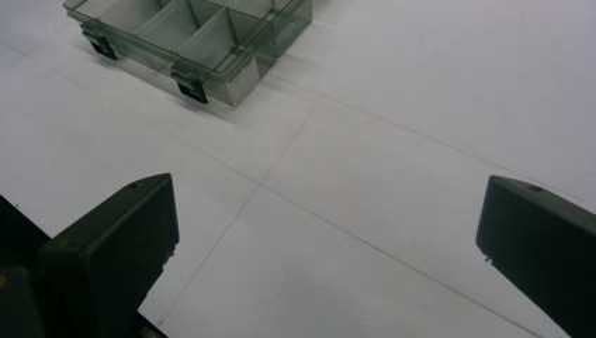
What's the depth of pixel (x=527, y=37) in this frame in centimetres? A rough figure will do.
27 cm

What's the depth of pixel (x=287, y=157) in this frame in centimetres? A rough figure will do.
23 cm

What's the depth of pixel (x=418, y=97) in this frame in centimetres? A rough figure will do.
25 cm

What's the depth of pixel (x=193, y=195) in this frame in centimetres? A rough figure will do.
22 cm

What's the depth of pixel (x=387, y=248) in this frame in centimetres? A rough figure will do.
19 cm

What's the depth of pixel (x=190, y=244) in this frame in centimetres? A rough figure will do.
21 cm

